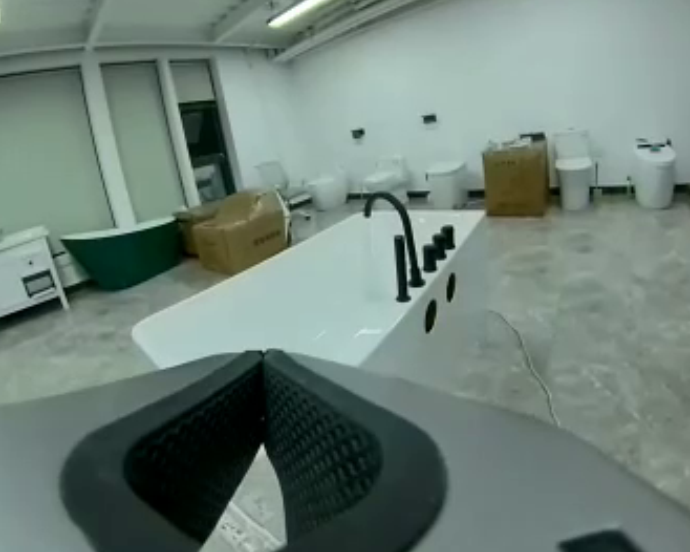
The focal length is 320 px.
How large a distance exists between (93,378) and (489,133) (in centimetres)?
448.6

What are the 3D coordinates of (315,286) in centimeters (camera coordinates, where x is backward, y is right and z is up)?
(-158.2, -14.2, -5.4)

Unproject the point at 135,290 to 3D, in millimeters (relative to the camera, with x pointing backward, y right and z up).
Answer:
(-2667, -1999, -223)

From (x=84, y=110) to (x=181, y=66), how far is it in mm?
1565

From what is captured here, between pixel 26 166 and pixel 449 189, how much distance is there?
4821mm

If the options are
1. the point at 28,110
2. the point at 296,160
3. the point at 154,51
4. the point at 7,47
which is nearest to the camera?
the point at 7,47

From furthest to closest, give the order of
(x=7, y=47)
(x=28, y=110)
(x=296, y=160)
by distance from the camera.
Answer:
(x=296, y=160) → (x=28, y=110) → (x=7, y=47)

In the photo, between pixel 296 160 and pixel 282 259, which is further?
pixel 296 160

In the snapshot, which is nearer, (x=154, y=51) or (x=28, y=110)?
(x=28, y=110)

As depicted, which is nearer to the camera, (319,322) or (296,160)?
(319,322)

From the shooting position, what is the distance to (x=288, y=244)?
3277mm

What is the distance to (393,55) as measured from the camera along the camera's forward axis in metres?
3.711

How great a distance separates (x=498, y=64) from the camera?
10.156 ft

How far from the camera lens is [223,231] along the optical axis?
8.564 ft

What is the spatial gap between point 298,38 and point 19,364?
5.587 m

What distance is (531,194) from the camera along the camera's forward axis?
9.645 ft

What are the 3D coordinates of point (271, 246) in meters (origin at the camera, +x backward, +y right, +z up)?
(-3.091, -0.724, 0.282)

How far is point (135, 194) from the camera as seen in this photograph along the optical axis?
3245 mm

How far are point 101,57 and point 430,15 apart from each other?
13.810ft

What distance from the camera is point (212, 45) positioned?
3.511 metres

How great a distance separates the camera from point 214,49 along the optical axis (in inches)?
140.90

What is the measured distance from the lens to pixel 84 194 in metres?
2.786

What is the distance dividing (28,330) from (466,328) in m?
3.316
